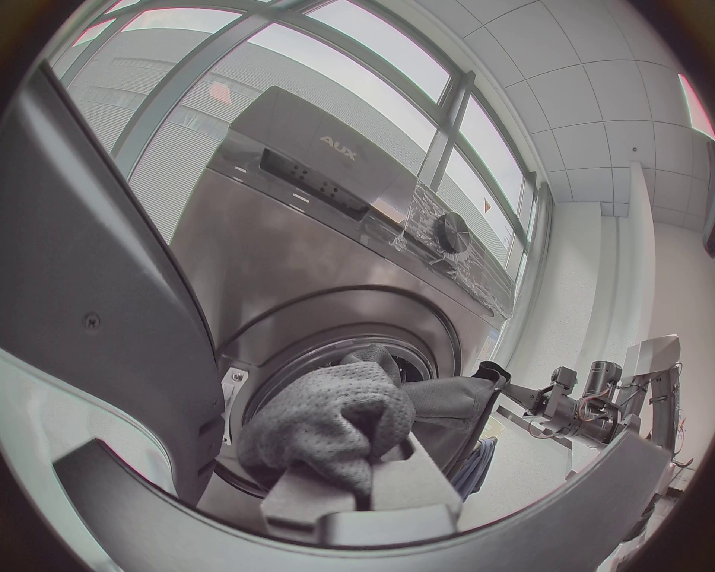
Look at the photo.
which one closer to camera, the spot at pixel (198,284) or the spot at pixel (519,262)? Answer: spot at pixel (198,284)
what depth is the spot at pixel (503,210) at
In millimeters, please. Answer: 1579
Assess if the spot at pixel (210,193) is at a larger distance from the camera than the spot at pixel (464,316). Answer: no
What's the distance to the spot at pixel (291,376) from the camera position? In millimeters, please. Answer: 203
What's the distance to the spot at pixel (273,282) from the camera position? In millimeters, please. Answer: 181
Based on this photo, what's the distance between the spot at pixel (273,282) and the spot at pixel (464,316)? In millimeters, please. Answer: 300
